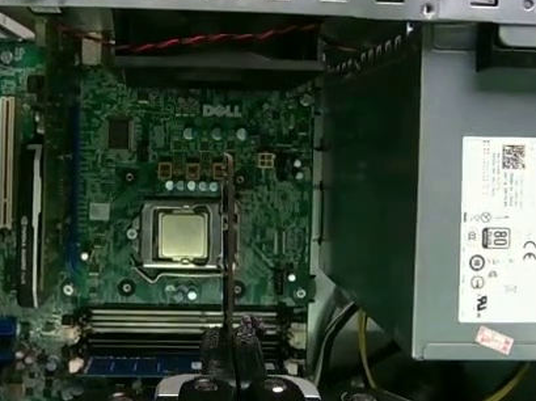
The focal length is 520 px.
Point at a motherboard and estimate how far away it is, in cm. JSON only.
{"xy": [87, 174], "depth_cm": 35.2}
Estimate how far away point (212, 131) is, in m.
0.35
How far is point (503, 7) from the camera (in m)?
0.20
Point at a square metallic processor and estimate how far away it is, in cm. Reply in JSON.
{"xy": [182, 229], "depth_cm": 34.8}
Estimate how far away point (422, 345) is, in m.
0.22
